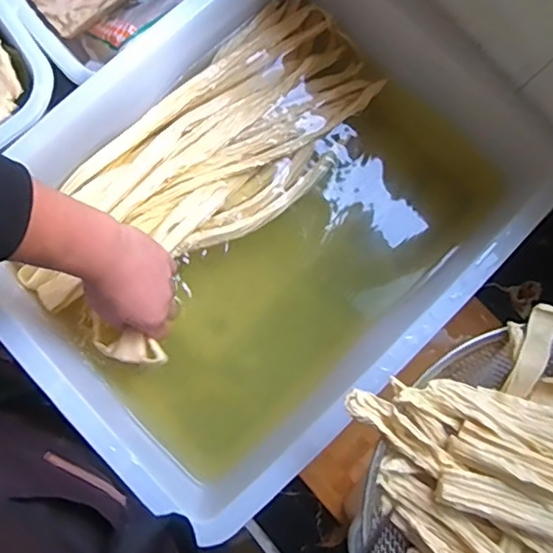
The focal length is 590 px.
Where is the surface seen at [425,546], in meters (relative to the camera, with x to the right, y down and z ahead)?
(0.104, 0.192, 0.444)

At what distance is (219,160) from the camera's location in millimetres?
596

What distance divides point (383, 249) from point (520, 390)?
19.9cm

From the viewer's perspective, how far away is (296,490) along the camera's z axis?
633 mm

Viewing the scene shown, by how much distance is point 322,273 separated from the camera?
617 millimetres

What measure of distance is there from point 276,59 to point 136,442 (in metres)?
0.409

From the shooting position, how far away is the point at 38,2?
0.565 m

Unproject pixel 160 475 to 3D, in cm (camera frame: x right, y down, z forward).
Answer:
(-9.9, 16.5, 49.3)

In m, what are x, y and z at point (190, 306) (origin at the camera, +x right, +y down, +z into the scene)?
(-0.091, 0.030, 0.600)

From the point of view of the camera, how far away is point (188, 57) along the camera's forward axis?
1.908ft

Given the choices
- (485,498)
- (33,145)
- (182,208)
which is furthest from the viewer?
(182,208)

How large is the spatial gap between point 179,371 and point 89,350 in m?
0.096

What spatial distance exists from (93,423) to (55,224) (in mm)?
184

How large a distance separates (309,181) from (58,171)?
251 millimetres

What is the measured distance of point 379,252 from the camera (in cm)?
60.9

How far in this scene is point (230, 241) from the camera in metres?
0.589

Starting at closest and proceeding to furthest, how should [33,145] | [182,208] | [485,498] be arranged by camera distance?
[485,498] → [33,145] → [182,208]

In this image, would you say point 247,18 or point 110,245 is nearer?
point 110,245

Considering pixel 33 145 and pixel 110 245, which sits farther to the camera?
pixel 33 145

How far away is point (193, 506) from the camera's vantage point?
0.483 m

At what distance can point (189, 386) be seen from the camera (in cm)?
61.2

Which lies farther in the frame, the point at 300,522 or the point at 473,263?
the point at 300,522

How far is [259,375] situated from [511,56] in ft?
1.274
